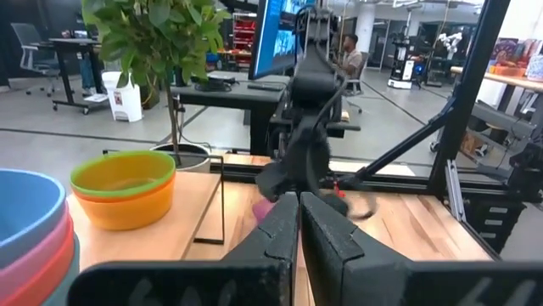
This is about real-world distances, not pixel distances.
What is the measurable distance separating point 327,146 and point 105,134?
3.580 meters

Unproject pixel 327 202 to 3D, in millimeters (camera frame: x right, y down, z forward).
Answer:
(80, 70, 410)

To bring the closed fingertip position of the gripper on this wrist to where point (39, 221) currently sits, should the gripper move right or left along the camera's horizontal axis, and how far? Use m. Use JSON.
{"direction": "left", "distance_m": 0.142}

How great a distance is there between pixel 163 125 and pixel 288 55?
2.942 metres

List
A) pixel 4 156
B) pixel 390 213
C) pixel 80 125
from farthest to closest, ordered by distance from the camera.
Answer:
pixel 80 125
pixel 4 156
pixel 390 213

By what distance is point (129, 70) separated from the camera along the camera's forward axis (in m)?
0.418

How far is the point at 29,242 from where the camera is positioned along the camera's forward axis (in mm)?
146

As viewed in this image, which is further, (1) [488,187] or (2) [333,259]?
(1) [488,187]

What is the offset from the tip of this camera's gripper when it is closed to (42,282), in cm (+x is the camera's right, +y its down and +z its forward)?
(-13.9, 5.2, 4.3)

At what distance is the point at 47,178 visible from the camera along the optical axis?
0.206 meters

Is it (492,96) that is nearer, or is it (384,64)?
(492,96)

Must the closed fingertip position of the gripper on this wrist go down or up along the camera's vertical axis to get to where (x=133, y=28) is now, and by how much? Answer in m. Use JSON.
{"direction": "up", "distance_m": 0.194}

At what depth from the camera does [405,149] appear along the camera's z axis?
0.681 m

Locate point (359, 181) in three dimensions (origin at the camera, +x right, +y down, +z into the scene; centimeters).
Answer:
(22.7, 6.8, 73.0)

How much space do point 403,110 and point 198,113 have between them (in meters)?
3.440

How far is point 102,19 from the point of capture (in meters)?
0.356

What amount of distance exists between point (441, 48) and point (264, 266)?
21.008 feet

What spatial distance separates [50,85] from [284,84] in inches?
217.08

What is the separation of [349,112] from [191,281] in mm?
1234

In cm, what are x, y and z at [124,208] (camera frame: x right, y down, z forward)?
(-16.7, 5.9, 30.5)

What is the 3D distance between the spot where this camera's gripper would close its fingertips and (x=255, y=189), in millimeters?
607

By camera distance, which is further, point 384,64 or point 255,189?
point 384,64

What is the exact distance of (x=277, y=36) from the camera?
1.028m

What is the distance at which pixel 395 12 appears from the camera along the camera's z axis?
5.026m

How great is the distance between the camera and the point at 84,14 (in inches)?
13.78

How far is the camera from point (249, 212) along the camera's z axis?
24.48 inches

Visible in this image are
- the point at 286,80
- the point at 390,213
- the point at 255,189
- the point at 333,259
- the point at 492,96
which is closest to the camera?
the point at 333,259
